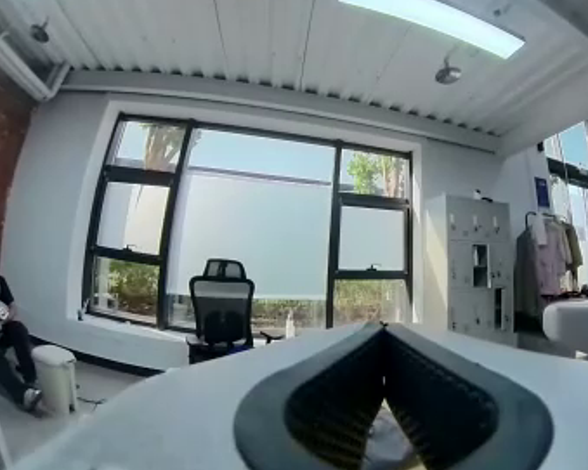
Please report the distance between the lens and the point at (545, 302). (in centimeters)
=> Looks like 207.1cm.
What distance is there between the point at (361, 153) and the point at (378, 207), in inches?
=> I'd say 26.5in.
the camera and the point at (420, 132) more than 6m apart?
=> Nope
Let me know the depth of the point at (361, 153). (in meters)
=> The camera is 2.857m from the point at (361, 153).
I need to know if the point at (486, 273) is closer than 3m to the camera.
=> Yep
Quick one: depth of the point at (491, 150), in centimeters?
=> About 251.8cm.
